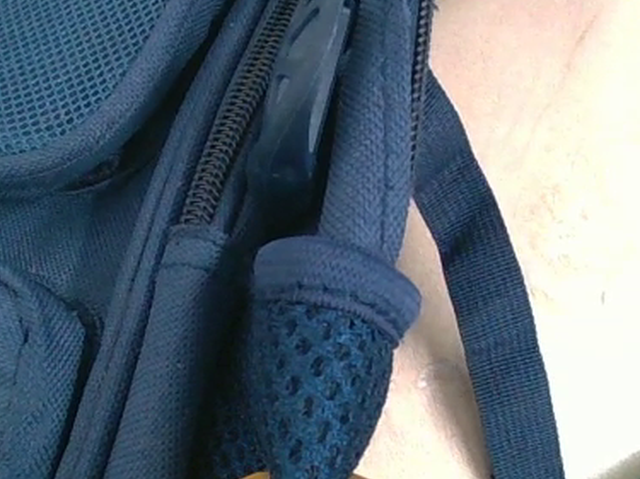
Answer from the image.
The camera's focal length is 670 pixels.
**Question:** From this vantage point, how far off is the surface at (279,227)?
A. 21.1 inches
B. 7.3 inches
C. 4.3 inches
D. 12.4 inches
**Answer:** C.

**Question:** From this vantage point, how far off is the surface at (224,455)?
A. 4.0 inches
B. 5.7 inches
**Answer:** A.

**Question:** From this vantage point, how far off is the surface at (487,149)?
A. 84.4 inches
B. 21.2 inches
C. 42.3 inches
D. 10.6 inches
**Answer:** D.

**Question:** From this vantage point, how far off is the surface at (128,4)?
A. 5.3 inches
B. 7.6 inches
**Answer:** A.

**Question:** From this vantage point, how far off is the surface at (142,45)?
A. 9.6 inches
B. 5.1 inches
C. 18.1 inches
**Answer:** B.

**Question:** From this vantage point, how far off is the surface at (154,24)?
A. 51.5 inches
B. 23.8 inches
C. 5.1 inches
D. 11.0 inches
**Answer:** C.

